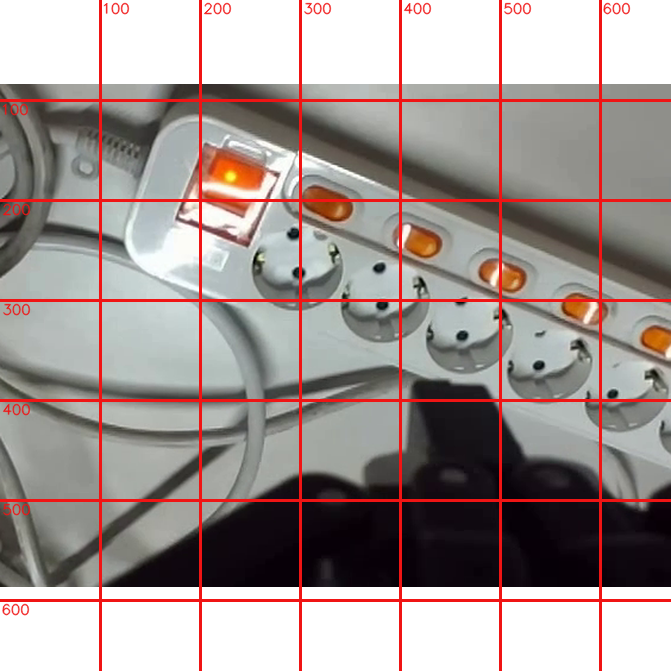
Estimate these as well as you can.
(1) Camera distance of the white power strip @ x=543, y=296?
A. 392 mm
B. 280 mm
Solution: A
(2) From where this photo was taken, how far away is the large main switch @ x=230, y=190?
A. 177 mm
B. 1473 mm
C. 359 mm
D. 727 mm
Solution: C
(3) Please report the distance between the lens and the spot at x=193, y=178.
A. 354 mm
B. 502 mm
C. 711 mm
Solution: A
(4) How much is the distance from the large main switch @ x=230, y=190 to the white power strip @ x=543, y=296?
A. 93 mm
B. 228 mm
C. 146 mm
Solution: C
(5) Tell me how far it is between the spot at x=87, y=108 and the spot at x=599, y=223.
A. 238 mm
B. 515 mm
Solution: A
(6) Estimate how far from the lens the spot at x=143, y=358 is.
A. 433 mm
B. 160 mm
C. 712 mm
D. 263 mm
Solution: A
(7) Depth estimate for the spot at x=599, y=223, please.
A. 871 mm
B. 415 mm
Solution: B
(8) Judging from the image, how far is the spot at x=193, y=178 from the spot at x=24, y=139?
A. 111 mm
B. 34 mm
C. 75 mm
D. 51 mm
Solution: C
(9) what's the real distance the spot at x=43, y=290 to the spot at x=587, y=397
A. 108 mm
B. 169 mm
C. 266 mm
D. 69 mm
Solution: C
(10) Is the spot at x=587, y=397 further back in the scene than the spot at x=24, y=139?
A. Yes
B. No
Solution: A
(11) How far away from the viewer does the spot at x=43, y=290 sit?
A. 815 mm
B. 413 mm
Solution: B
